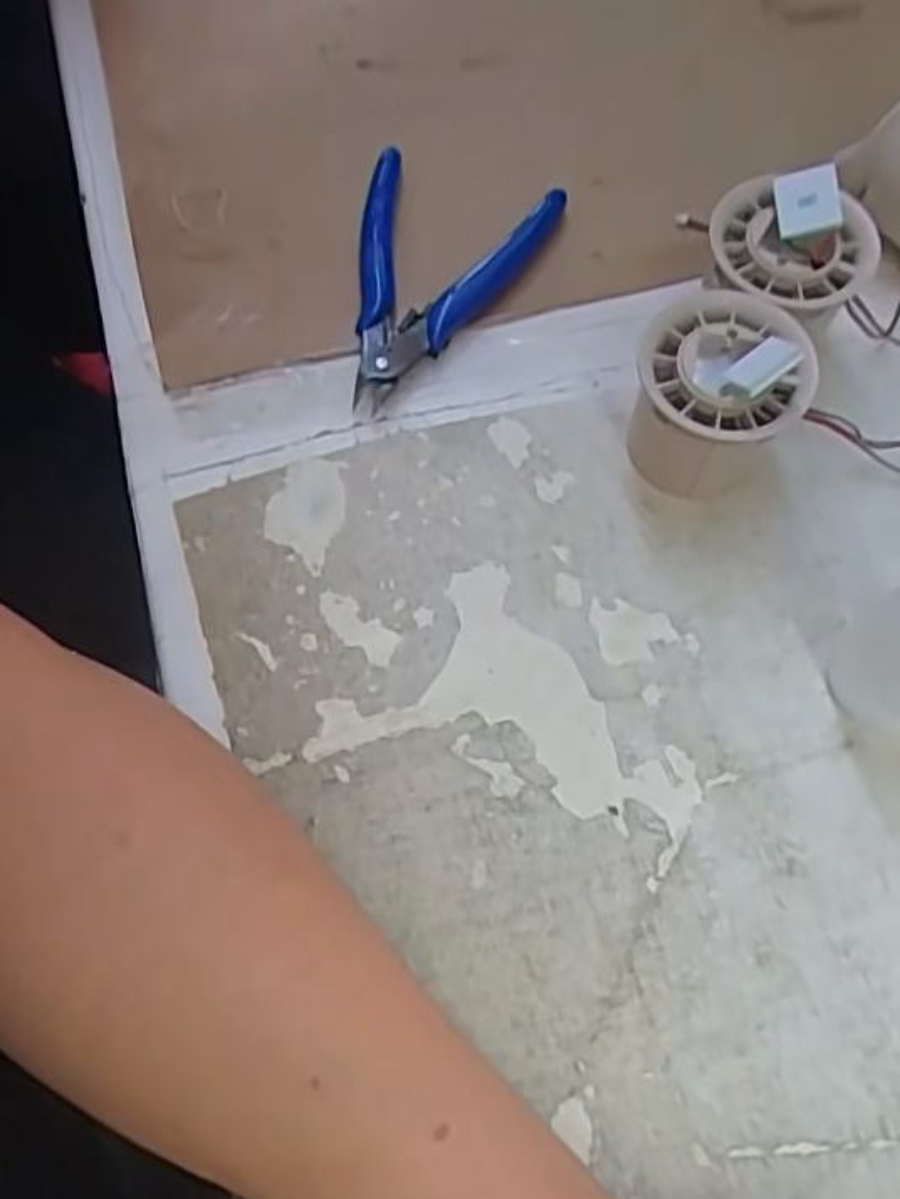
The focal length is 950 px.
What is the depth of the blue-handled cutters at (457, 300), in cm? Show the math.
Edge pixels: (382, 151), (381, 407)
True size ≈ 9.9 cm
Size in the image = √((382 - 381)² + (407 - 151)²) = 256 px
Distance from the camera = focal length × true size / size in the image = 950 × 9.9 / 256 = 36.7 cm
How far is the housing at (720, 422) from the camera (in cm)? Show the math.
Edge pixels: (710, 289), (710, 497)
True size ≈ 7.1 cm
Size in the image = 497 - 289 = 208 px
Distance from the camera = focal length × true size / size in the image = 950 × 7.1 / 208 = 32.4 cm
